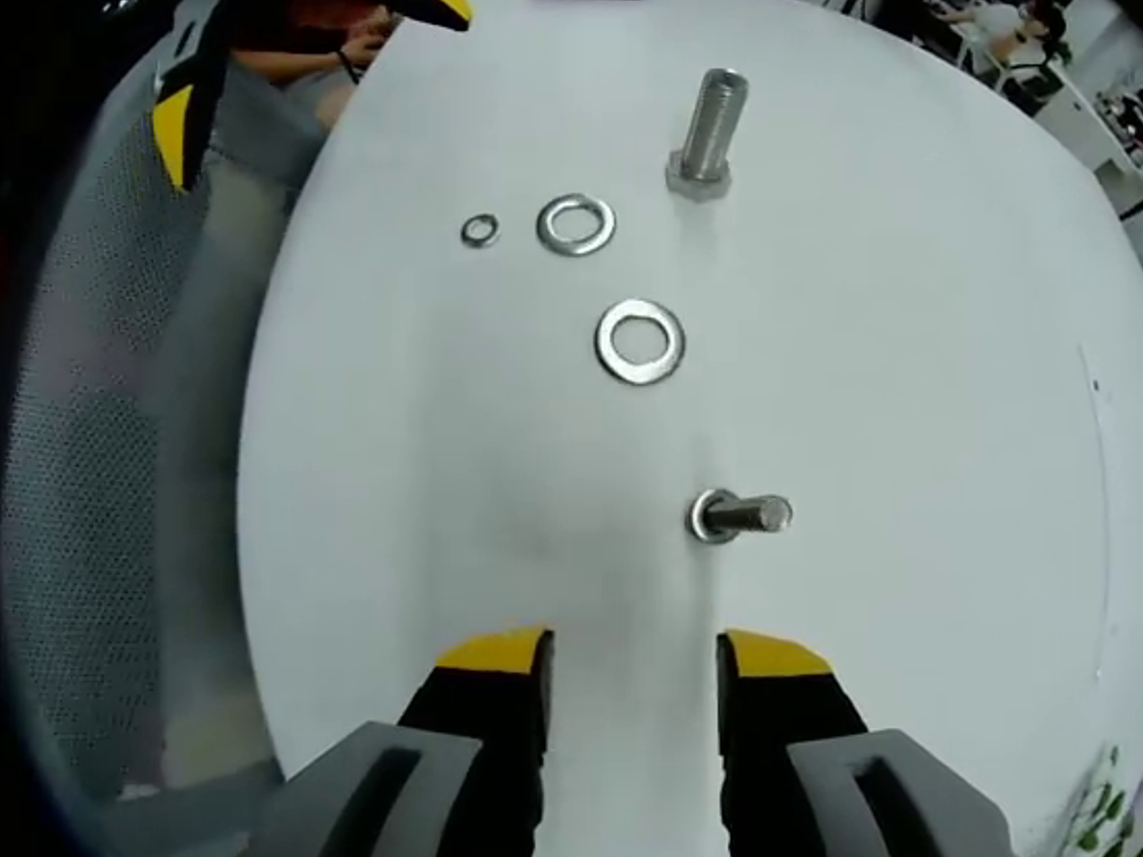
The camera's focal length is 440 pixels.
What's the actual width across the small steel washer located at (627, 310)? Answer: Around 3.4 centimeters
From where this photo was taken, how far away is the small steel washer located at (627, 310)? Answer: Around 17.2 centimeters
